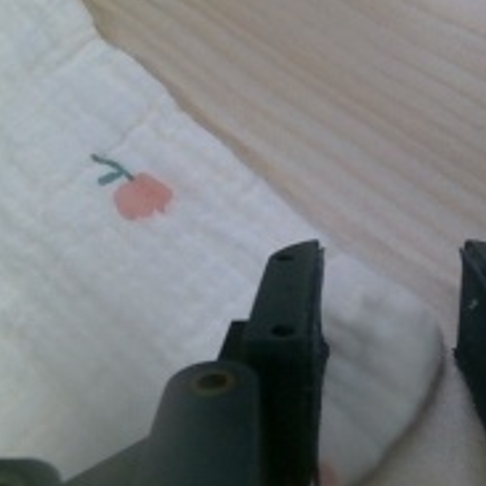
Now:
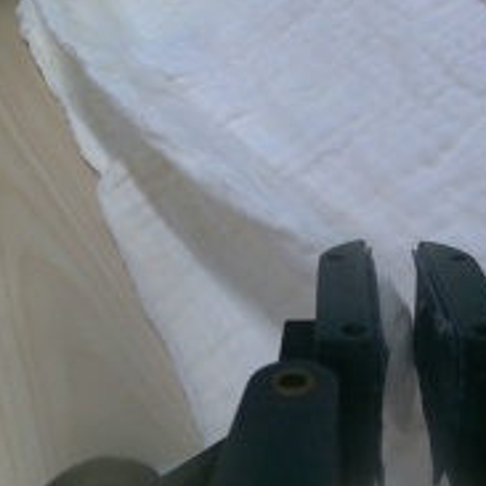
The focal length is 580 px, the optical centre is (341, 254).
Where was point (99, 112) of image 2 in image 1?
out of view
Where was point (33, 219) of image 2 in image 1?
out of view
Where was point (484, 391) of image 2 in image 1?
on the gripper
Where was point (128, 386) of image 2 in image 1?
out of view
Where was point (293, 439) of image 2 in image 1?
on the gripper
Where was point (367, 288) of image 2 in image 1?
on the gripper
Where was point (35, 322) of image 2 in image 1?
out of view
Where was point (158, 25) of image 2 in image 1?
out of view
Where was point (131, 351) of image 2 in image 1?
out of view
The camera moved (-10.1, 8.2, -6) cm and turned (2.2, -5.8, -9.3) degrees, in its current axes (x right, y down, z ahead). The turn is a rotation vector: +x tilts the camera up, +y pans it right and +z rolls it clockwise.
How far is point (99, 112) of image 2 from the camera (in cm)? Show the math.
In image 1: out of view, so can't triangulate
Depth by eye ≈ 20.4 cm
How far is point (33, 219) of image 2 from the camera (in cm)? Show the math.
In image 1: out of view, so can't triangulate
Depth by eye ≈ 18.9 cm
